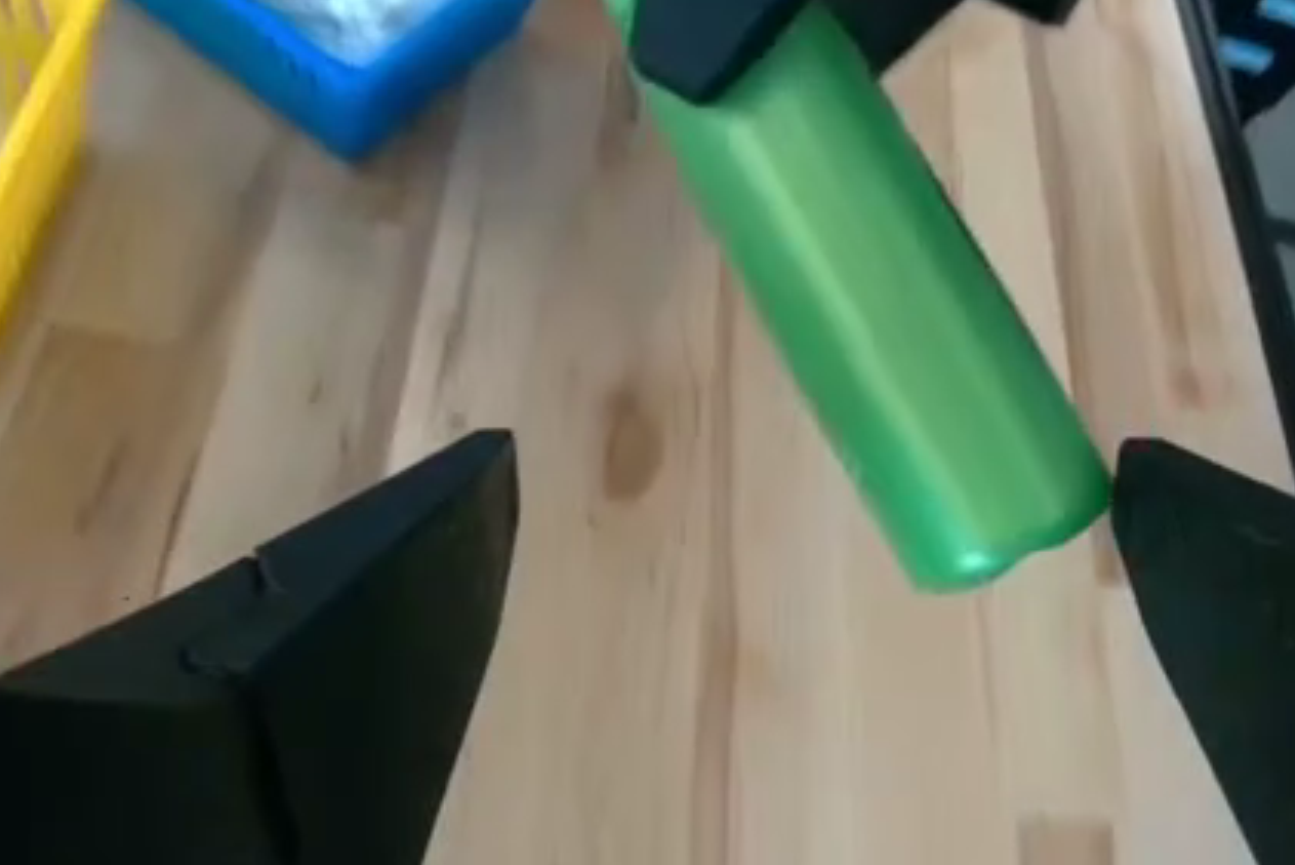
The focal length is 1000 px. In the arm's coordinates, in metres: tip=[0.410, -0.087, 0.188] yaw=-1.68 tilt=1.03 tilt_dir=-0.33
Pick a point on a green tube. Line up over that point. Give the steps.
Green tube: at (948, 420)
Where the gripper would land: (532, 802)
Error right in the picture ≈ 0.012 m
Error up in the picture ≈ 0.007 m
Picture right, in the arm's axes = (cos(yaw), sin(yaw)) = (cos(-1.68), sin(-1.68)) = (-0.109, -0.994)
Picture up, in the arm's axes = (-sin(yaw), cos(yaw)) = (0.994, -0.109)
Move = error right · picture right + error up · picture up = 0.012 · (-0.109, -0.994) + 0.007 · (0.994, -0.109) = (0.006, -0.013) m
Target = tip + move = (0.410, -0.087) + (0.006, -0.013) = (0.416, -0.100) m
Distance to move = √(0.006² + (-0.013)²) = 0.014 m
Lined up already (within 0.02 m)? 0.014 < 0.02, so yes
